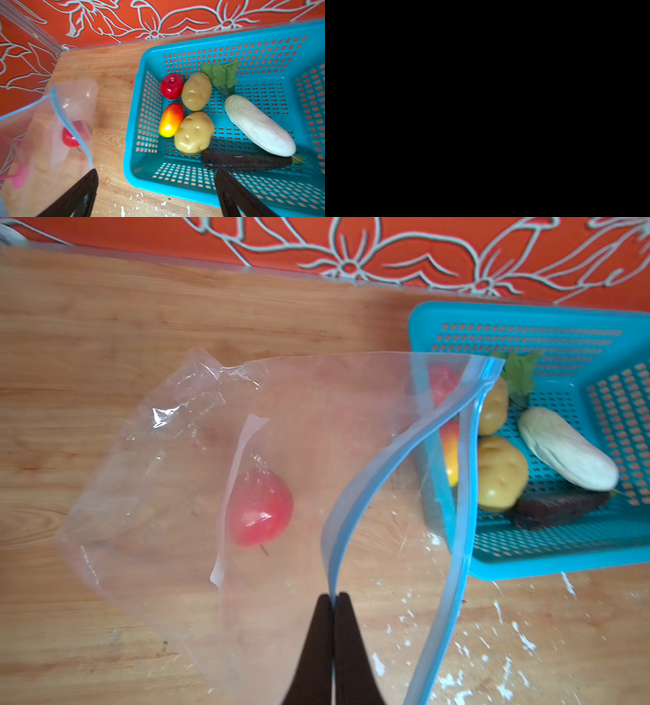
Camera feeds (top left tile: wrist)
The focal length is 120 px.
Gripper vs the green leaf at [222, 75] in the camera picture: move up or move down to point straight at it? Up
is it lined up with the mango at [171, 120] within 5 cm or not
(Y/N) N
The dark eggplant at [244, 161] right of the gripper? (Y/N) Y
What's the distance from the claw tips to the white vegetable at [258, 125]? 21.9 cm
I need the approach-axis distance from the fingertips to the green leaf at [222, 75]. 21.3 cm
